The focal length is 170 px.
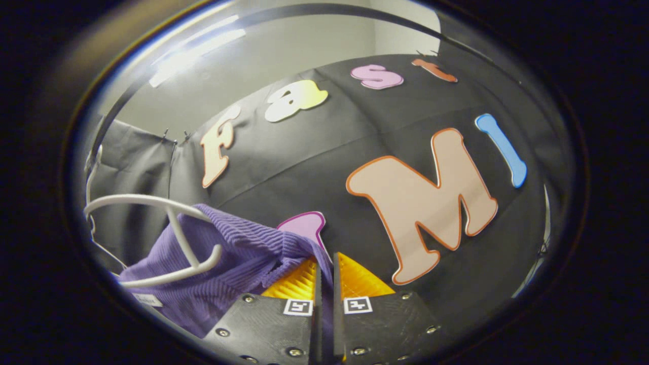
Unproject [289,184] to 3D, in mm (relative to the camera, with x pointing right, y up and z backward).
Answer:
(-89, 5, -384)

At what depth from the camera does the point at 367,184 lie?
308 millimetres

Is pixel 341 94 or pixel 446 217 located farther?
pixel 341 94

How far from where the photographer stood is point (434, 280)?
0.238 m

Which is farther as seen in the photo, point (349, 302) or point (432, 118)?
point (432, 118)

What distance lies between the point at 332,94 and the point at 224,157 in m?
0.445

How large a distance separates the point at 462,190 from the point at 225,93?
1.123 meters

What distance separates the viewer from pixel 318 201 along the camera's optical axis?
35.3 centimetres

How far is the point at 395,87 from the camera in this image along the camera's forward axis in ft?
1.441

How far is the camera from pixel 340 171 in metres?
0.357

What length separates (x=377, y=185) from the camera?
30.4 cm

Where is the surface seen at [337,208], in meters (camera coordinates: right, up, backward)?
(0.023, -0.051, -0.337)

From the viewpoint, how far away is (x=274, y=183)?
0.397 meters

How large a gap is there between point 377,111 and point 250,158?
1.322ft

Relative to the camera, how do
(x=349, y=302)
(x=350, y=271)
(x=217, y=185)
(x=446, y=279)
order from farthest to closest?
(x=217, y=185) > (x=446, y=279) > (x=350, y=271) > (x=349, y=302)

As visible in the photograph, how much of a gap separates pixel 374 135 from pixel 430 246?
1.038 feet

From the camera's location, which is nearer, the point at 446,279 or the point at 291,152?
the point at 446,279

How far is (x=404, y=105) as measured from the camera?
1.278 ft

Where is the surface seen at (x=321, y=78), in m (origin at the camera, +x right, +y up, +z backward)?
(-0.019, 0.511, -0.540)

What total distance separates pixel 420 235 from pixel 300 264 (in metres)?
0.258

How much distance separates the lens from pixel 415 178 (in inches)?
11.62

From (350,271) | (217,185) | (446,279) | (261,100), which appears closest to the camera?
(350,271)

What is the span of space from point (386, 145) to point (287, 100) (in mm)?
406
